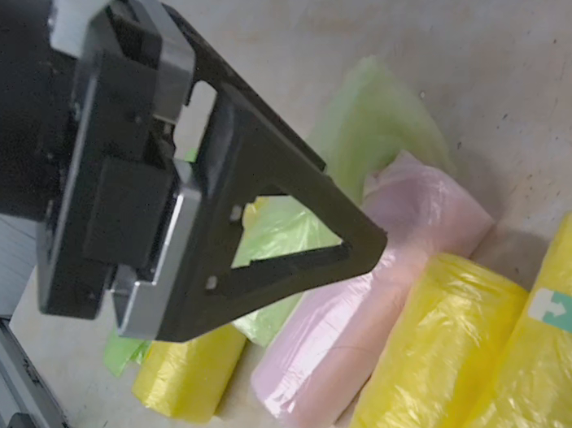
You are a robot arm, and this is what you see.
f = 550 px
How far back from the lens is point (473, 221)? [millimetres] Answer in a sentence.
The camera sees point (473, 221) at a depth of 225 mm.
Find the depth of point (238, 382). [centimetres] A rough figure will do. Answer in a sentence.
The z-distance from the camera to point (238, 382) is 33 cm.
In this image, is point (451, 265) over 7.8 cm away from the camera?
Yes
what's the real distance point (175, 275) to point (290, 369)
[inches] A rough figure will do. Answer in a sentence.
The distance from point (175, 275) to point (290, 369) is 4 in.
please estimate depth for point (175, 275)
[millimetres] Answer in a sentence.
Along the camera's viewing axis, point (175, 275) is 156 mm out.
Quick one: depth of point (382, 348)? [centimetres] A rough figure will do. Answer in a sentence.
The depth of point (382, 348) is 23 cm.
